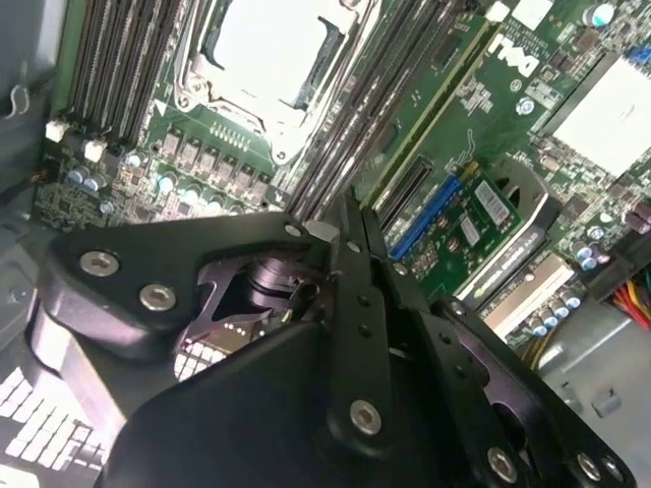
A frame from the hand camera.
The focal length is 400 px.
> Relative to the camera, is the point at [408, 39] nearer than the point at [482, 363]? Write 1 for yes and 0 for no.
0
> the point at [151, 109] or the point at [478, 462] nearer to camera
The closer one is the point at [478, 462].
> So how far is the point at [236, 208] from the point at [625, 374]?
Estimated: 230mm.
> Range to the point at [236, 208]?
Maybe 233mm.
